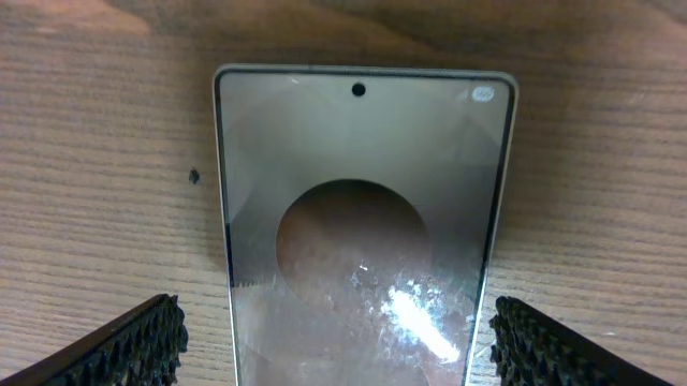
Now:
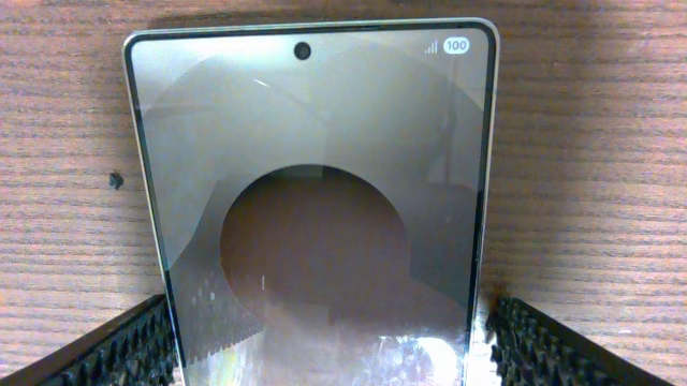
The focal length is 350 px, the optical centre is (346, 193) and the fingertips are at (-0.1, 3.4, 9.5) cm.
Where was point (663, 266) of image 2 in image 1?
[647, 281]
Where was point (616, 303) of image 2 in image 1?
[604, 310]
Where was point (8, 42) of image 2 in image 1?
[120, 61]
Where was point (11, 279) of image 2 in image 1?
[100, 249]
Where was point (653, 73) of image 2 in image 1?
[649, 121]
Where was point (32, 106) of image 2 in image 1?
[134, 113]
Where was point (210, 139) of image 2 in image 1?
[279, 152]
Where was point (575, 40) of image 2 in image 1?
[585, 90]
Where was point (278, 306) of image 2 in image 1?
[319, 290]
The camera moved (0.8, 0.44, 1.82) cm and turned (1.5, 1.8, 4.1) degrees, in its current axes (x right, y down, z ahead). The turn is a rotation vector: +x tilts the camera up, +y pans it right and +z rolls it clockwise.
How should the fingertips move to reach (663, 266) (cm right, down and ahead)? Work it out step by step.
Match in image 1: (647, 281)
Lens distortion: small
Corrected for the turn = (647, 281) rotated by (-1.5, -1.8, -4.1) degrees = (636, 267)
Parallax in x = 636 - 663 = -27 px
Pixels from centre = 636 - 346 = 290 px
Depth = (focal length * move right - pixels from centre * move ahead) / parallax = (350 * 0.8 - 290 * 1.82) / (-27) = (280 - 527.8) / (-27) = -247.8 / (-27) = 9.2 cm
Right of the camera = (x - centre x) * depth / focal length = (663 - 346) * 9.2 / 350 = 8.3 cm
Down from the camera = (y - centre y) * depth / focal length = (266 - 193) * 9.2 / 350 = 1.9 cm
Offset = (right, down, depth) - fingertips = (8.3, 1.9, 9.2) - (-0.1, 3.4, 9.5) = (8.4, -1.5, -0.3) cm
Between the fingers? no
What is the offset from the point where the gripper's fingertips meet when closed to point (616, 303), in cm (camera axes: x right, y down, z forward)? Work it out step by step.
Match in image 1: (604, 310)
Lens distortion: small
Corrected for the turn = (604, 310) rotated by (-1.5, -1.8, -4.1) degrees = (597, 299)
Parallax in x = 597 - 616 = -19 px
Pixels from centre = 597 - 346 = 251 px
Depth = (focal length * move right - pixels from centre * move ahead) / parallax = (350 * 0.8 - 251 * 1.82) / (-19) = (280 - 456.82) / (-19) = -176.82 / (-19) = 9.3 cm
Right of the camera = (x - centre x) * depth / focal length = (616 - 346) * 9.3 / 350 = 7.2 cm
Down from the camera = (y - centre y) * depth / focal length = (303 - 193) * 9.3 / 350 = 2.9 cm
Offset = (right, down, depth) - fingertips = (7.2, 2.9, 9.3) - (-0.1, 3.4, 9.5) = (7.3, -0.5, -0.2) cm
Between the fingers? no
